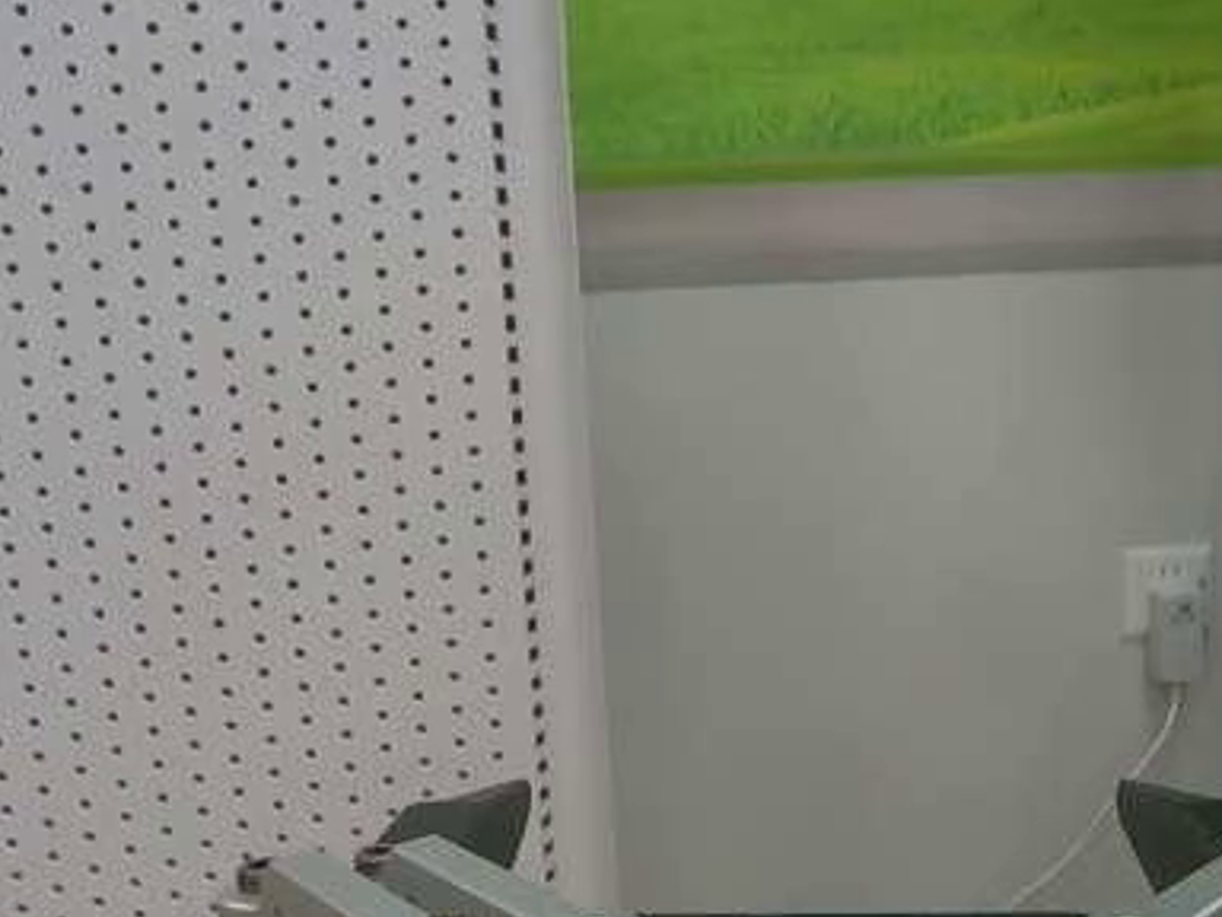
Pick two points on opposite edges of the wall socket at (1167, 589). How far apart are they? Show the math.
Physical size ≈ 7.9 cm
Opposite edges: (1124, 589), (1207, 589)
Size in pixels = 1207 − 1124 = 83 px
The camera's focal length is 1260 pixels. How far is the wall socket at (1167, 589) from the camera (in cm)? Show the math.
Depth = focal length × physical size / size in pixels = 1260 × 7.9 / 83 = 119.9 cm
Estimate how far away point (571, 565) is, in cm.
58.7
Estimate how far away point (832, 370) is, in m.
1.101
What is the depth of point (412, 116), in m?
0.535
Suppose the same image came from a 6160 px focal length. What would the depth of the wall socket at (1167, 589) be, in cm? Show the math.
Depth = focal length × physical size / size in pixels = 6160 × 7.9 / 83 = 586.3 cm
